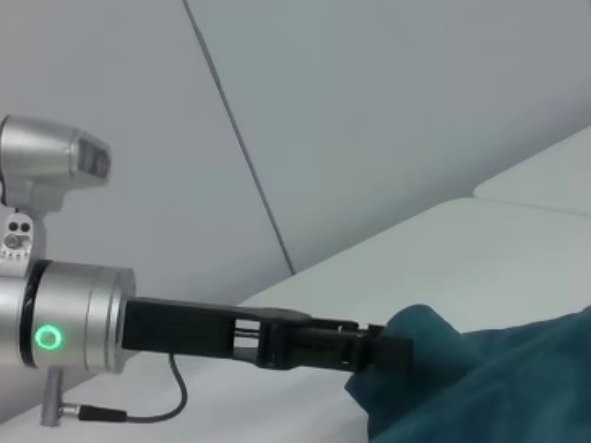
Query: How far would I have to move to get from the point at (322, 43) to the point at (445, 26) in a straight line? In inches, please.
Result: 5.0
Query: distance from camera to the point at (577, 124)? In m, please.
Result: 1.008
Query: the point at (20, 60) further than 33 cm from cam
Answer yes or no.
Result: Yes.
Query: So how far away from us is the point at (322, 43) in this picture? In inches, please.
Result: 35.7
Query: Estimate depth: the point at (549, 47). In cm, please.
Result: 98.2
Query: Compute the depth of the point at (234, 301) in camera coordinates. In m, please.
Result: 0.916
